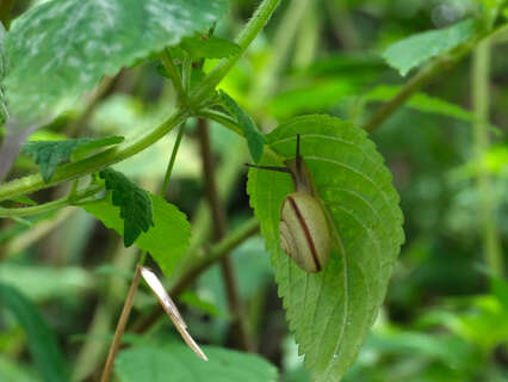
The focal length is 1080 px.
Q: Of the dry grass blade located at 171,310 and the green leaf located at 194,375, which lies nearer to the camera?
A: The dry grass blade is closest.
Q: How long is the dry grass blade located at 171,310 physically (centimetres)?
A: It measures roughly 2.4cm.
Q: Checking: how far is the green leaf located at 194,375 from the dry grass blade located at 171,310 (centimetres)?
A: About 9.5cm, straight-line.
